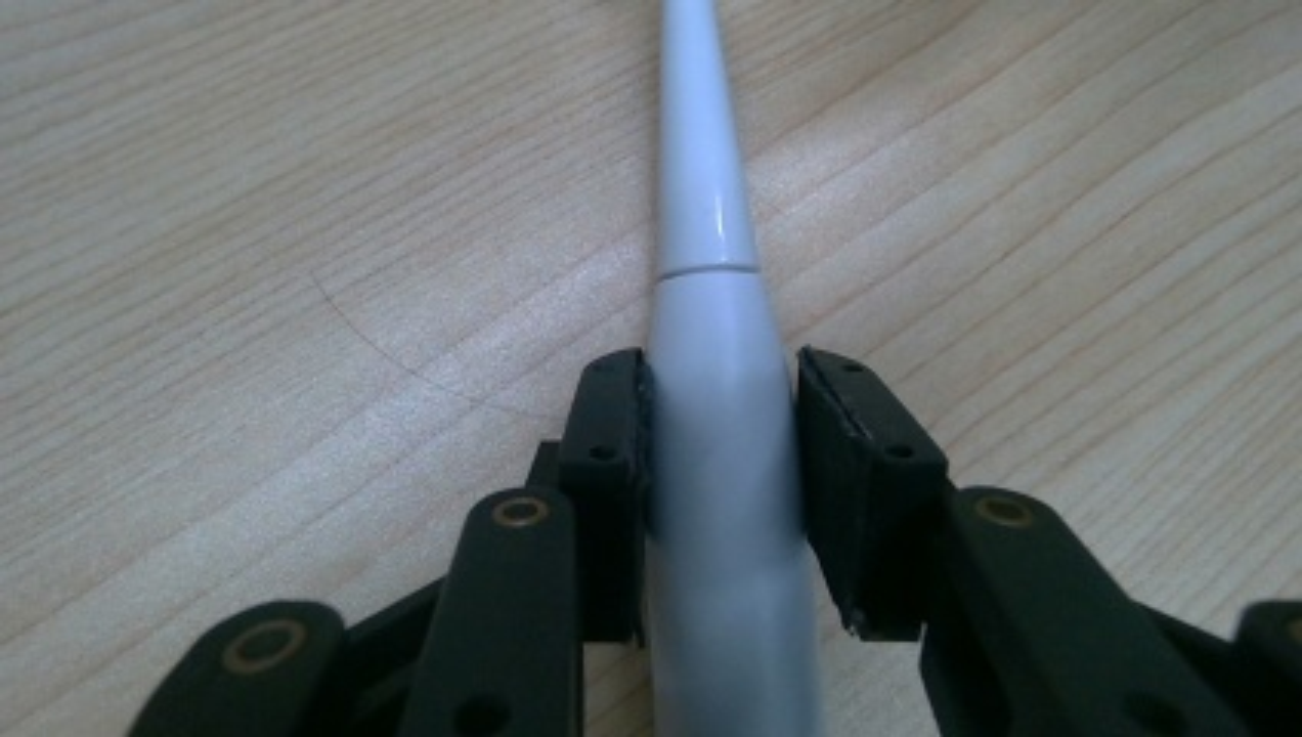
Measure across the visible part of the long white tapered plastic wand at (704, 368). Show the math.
True span ≈ 1.8 cm
Edges: (651, 370), (783, 367)
Span in the image = sqrt((783 - 651)^2 + (370 - 367)^2) = 132 px
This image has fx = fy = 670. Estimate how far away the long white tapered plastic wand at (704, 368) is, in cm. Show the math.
Depth = focal length * true span / span in the image = 670 * 1.8 / 132 = 9.1 cm
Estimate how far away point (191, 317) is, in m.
0.108
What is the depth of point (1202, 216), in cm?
12.2
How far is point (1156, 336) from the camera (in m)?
0.120
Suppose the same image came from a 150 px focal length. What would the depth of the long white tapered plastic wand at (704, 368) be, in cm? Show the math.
Depth = focal length * true span / span in the image = 150 * 1.8 / 132 = 2.0 cm
